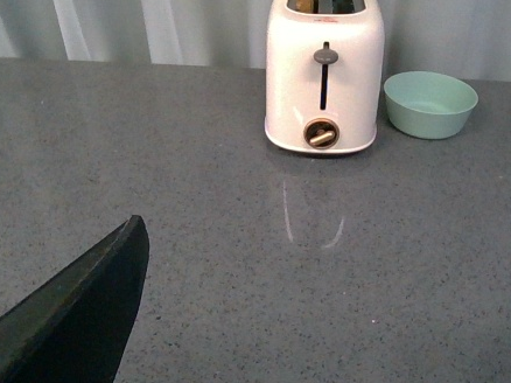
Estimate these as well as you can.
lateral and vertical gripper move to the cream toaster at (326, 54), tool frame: right 29mm and down 87mm
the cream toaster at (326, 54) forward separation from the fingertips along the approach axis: 354mm
